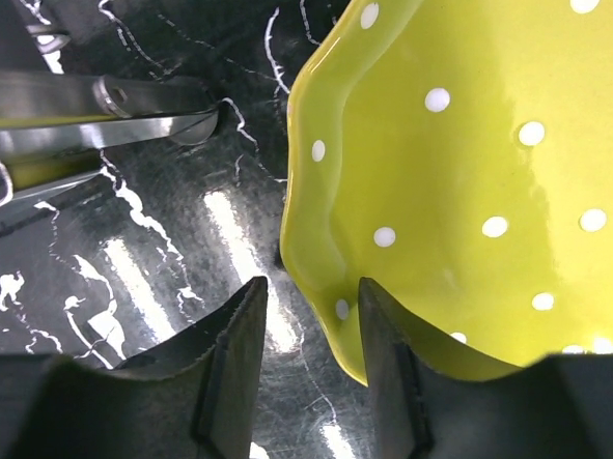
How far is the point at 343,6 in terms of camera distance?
13.1cm

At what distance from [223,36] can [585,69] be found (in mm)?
117

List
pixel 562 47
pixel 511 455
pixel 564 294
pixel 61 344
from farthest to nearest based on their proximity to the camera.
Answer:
1. pixel 61 344
2. pixel 564 294
3. pixel 562 47
4. pixel 511 455

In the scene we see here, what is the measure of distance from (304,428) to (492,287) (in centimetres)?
10.9

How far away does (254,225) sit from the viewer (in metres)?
0.160

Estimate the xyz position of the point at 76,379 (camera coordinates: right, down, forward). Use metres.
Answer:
(-0.022, 0.014, 0.038)

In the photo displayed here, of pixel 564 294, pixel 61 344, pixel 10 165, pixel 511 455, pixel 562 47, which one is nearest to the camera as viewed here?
pixel 511 455

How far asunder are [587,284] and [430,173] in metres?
0.068

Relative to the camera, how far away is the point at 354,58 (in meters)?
0.128

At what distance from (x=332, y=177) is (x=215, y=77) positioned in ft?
0.179

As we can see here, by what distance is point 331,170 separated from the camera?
5.54 inches

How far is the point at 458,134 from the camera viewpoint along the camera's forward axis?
0.445 feet

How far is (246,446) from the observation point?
0.104 metres

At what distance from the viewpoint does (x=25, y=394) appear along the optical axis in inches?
1.28

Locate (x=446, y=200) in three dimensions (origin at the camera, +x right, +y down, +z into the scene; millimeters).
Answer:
(49, -10, 142)

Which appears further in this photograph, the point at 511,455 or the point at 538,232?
the point at 538,232

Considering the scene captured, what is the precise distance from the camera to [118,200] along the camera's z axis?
16.4cm

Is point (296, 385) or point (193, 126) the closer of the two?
point (193, 126)

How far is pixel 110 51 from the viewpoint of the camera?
0.146m

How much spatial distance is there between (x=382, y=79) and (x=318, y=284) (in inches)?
2.87

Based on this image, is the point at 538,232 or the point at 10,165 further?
the point at 538,232

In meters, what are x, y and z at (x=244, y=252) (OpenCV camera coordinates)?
(-0.025, 0.009, 0.164)

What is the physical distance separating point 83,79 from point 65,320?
146mm
